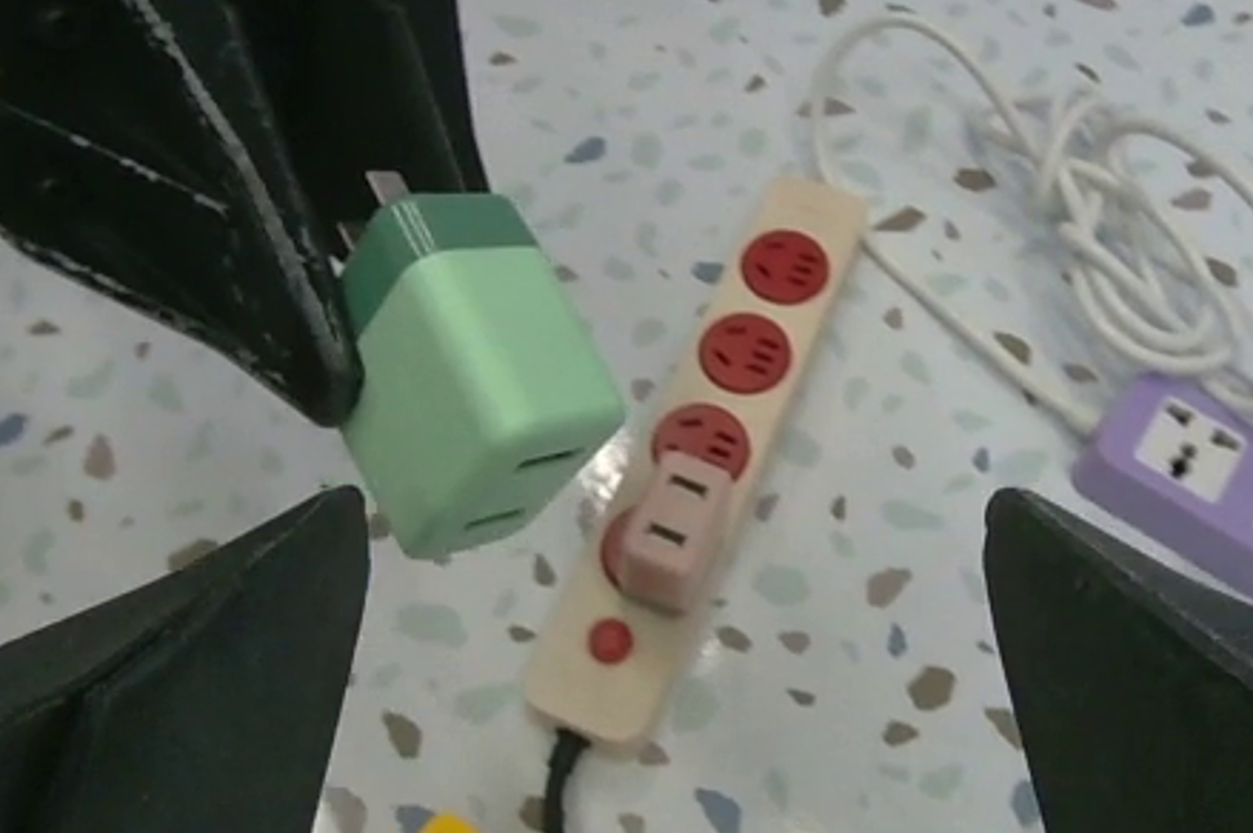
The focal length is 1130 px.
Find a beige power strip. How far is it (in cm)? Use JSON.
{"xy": [609, 663], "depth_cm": 37.9}
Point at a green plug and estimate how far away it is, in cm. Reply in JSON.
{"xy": [486, 400], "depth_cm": 15.6}
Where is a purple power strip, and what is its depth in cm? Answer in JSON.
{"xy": [1197, 477], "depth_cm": 41.6}
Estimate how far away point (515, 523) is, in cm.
18.3
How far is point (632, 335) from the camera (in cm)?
47.7
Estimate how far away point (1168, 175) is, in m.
0.526
